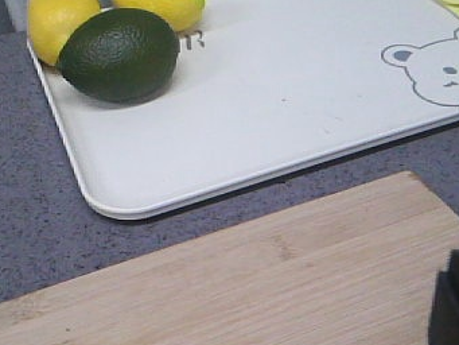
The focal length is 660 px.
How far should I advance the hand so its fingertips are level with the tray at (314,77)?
38.6 cm
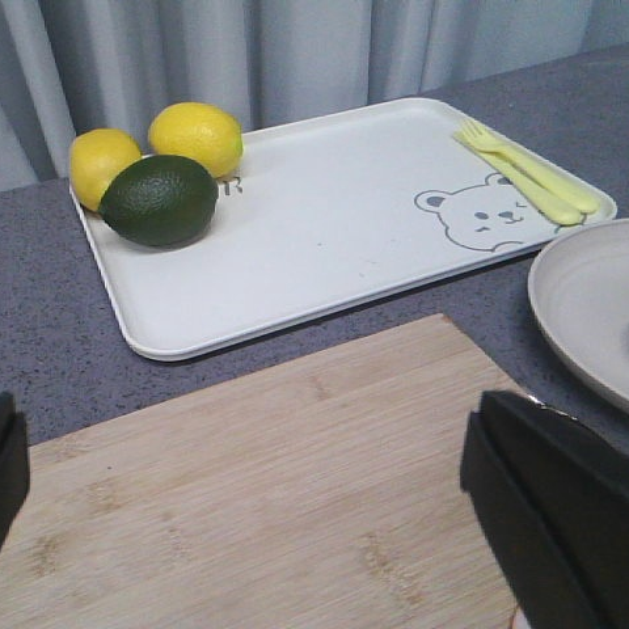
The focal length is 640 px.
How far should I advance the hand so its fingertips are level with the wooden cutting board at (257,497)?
14.8 cm
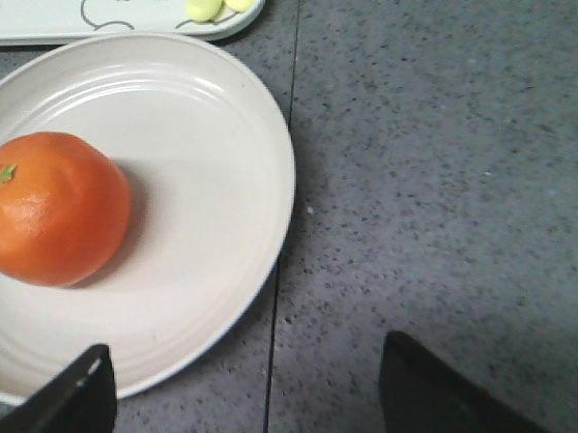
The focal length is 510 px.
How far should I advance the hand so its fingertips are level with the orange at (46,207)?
10.4 cm
